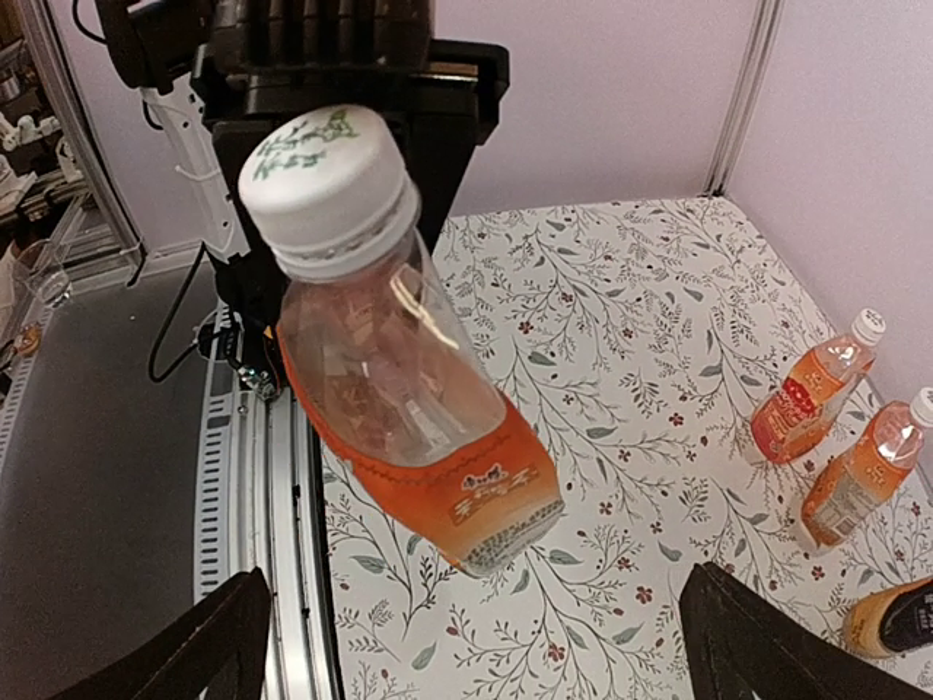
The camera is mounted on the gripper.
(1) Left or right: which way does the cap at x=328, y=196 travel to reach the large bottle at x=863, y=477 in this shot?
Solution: right
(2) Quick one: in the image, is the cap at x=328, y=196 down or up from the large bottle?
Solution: up
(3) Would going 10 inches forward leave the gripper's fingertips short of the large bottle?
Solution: No
